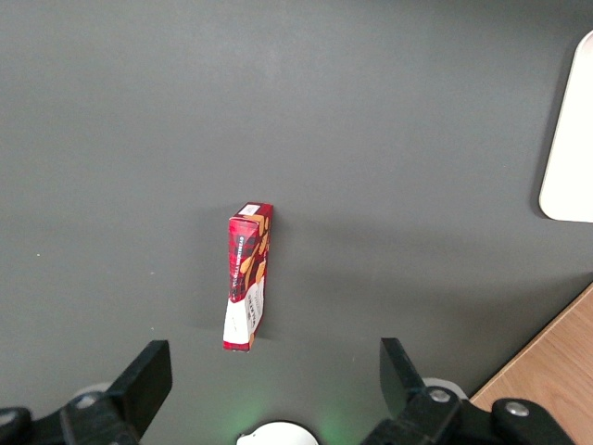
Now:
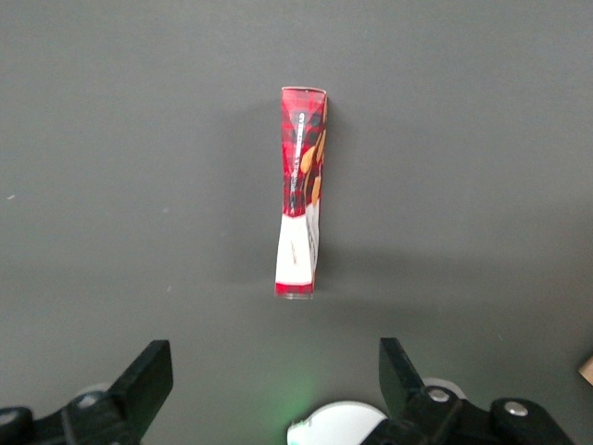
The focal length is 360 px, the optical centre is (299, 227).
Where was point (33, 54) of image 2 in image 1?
[63, 159]
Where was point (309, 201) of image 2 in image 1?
[253, 282]
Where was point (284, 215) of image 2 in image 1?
[229, 299]
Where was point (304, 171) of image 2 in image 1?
[243, 272]
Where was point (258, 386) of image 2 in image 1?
[217, 404]
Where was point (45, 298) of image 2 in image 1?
[58, 328]
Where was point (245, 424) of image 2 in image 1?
[205, 432]
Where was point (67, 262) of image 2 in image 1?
[76, 304]
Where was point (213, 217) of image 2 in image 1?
[187, 280]
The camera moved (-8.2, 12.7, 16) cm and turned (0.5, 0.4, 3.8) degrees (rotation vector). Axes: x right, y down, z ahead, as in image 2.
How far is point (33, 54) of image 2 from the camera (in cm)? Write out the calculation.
Match in image 1: (63, 159)
Lens distortion: small
With the camera's turn undone = (63, 159) rotated by (-0.5, -0.4, -3.8) degrees = (56, 178)
Disparity in y = 178 - 54 = 124 px
Pixels from centre = 178 - 227 = -49 px
Depth = (focal length · move down - pixels from centre · move ahead) / disparity = (360 · 12.7 - (-49) · 16) / 124 = (4572 - (-784)) / 124 = 5356 / 124 = 43.2 cm
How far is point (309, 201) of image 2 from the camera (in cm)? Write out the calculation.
Match in image 1: (253, 282)
Lens distortion: small
With the camera's turn undone = (253, 282) rotated by (-0.5, -0.4, -3.8) degrees = (254, 288)
Disparity in y = 288 - 201 = 87 px
Pixels from centre = 288 - 227 = 61 px
Depth = (focal length · move down - pixels from centre · move ahead) / disparity = (360 · 12.7 - 61 · 16) / 87 = (4572 - 976) / 87 = 3596 / 87 = 41.3 cm
